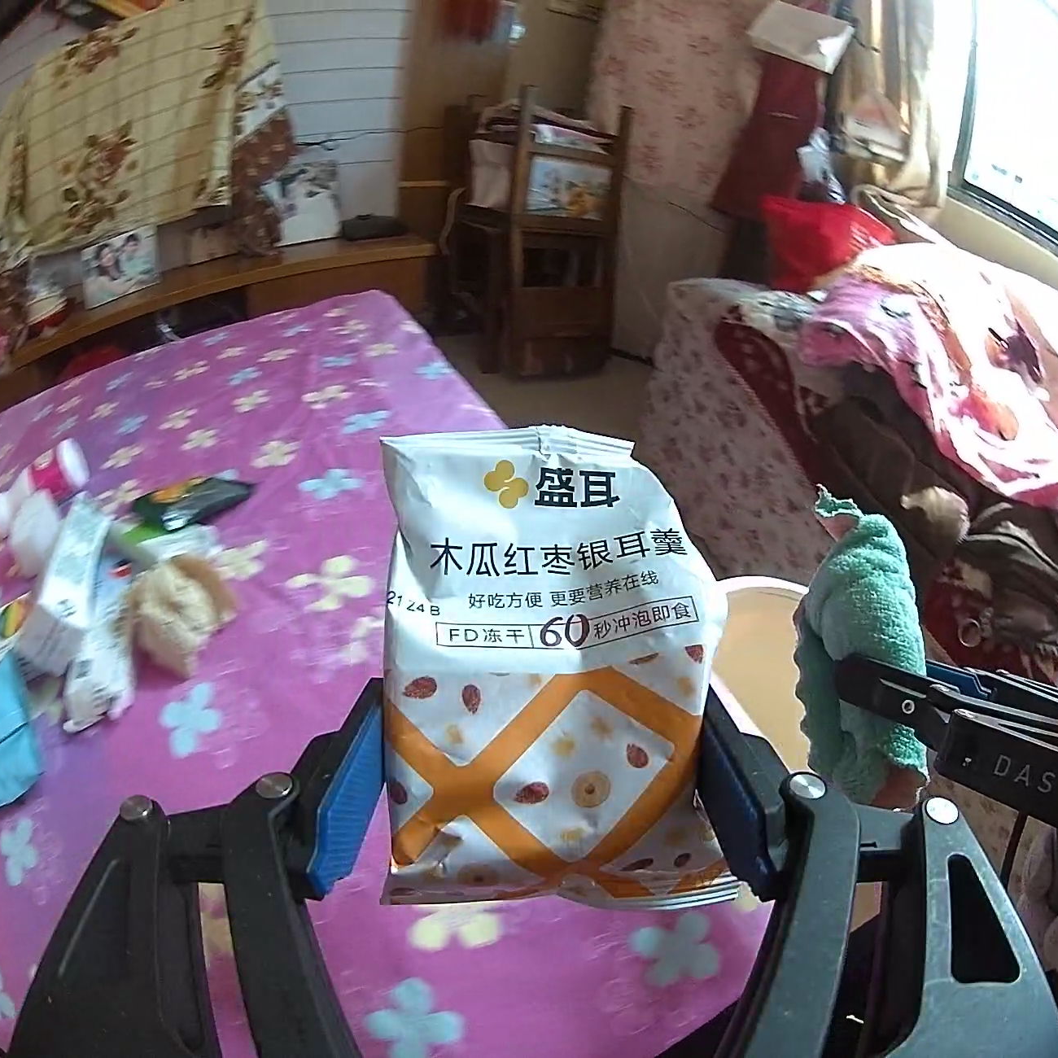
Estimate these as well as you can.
At which pixel can you see a white snack bag, and how far away, in centimeters?
Answer:
(548,651), 10.0 cm
